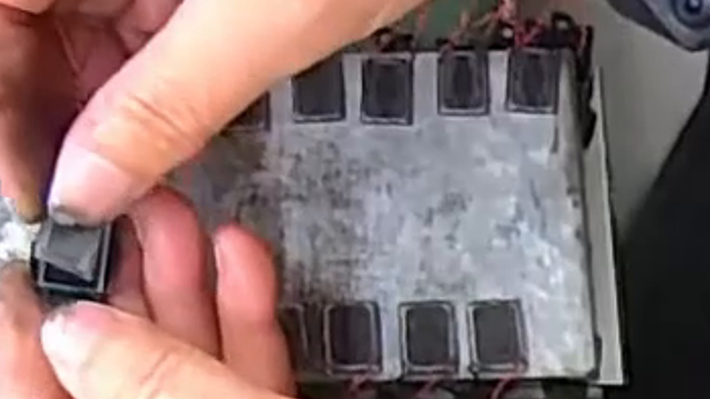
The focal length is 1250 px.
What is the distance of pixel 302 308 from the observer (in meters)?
0.29

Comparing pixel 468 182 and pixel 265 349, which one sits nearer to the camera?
pixel 265 349

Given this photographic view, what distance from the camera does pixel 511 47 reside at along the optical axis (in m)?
0.31

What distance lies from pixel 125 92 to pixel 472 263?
10.4 cm

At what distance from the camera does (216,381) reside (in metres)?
0.22

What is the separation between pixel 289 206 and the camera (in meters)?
0.30

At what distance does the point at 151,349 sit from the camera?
0.23 m

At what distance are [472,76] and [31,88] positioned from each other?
11.8 cm

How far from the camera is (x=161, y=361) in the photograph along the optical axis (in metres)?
0.23

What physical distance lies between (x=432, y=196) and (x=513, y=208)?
0.064ft

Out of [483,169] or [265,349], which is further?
[483,169]

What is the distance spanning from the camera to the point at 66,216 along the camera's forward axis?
240mm

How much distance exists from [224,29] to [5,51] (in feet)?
0.14

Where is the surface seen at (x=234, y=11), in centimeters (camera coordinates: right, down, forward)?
(-2.2, -3.4, 22.6)

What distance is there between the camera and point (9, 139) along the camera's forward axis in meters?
0.23

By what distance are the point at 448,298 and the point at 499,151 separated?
0.04 metres

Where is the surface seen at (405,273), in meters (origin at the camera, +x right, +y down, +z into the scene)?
(0.012, 0.018, 0.298)

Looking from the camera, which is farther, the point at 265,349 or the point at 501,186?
the point at 501,186

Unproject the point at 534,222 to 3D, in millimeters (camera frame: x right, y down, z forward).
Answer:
(43, 6, 301)

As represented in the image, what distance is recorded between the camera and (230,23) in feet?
0.74

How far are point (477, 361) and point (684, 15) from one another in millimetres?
90
